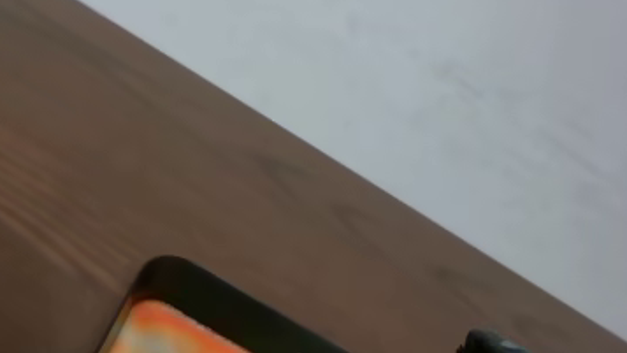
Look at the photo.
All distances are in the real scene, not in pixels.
Input: How far is the spot at <246, 46> to the spot at <557, 51>? No need to be exact. Tell me briefly.
Output: Best guess: 30 centimetres.
Input: Estimate how far from the lens the spot at <104, 125> is. No need to be exact. Tell me briefly.
Output: Around 44 centimetres.
Input: Tell me: the spot at <76, 79> or the spot at <517, 76>, which is nearer the camera? Answer in a sentence.
Output: That's the spot at <76, 79>.
Input: Is it the spot at <202, 209> or the spot at <557, 41> that's farther from the camera? Answer in a sentence.
Output: That's the spot at <557, 41>.
Input: Let me know the depth of the spot at <246, 46>. No need to be exact. Tell me briefly.
Output: Roughly 60 centimetres.
Input: In this picture, how far from the camera is the spot at <557, 51>? No need to be exact. Answer in a sentence.
Output: That's 58 centimetres.
